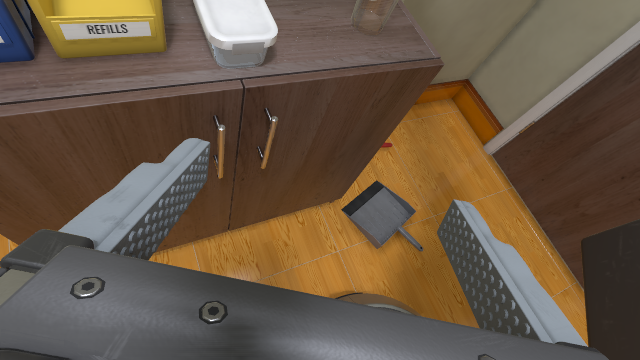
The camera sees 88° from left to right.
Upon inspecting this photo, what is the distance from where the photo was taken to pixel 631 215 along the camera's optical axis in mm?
1296

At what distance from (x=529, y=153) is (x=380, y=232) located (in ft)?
2.823

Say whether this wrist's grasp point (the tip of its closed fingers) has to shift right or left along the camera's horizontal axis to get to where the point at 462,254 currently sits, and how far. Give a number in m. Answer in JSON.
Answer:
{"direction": "right", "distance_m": 0.052}

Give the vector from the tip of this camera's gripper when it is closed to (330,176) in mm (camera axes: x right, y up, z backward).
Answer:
(29, 15, -897)

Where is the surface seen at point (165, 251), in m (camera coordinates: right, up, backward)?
(-0.521, -0.241, -1.120)

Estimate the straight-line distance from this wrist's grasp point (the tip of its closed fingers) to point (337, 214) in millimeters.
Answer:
1222

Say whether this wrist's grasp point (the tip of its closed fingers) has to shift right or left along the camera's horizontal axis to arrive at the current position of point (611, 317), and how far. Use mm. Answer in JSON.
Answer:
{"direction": "right", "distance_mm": 268}

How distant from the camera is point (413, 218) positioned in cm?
145.8

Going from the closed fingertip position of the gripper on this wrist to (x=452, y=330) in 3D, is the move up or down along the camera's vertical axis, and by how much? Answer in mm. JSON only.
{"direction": "down", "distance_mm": 25}

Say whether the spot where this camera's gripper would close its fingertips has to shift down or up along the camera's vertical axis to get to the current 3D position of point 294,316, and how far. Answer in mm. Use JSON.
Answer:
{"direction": "down", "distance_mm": 20}

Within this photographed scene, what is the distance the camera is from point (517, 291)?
0.103 meters

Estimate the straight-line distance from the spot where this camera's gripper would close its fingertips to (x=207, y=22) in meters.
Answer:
0.442

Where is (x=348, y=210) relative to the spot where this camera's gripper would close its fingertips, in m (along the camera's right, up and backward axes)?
(0.114, -0.123, -1.230)

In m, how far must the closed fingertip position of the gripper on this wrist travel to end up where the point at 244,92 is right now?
0.446

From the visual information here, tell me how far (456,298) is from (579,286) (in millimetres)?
679

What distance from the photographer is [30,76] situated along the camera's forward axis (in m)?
0.447

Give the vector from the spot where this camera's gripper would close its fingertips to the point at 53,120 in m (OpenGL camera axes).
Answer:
(-0.366, 0.085, -0.297)

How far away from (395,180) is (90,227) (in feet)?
4.933

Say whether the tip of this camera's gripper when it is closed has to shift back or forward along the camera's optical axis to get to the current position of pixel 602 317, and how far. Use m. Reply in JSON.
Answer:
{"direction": "forward", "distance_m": 0.165}

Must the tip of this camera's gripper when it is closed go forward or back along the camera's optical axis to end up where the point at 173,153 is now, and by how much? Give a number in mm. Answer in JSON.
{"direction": "back", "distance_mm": 26}
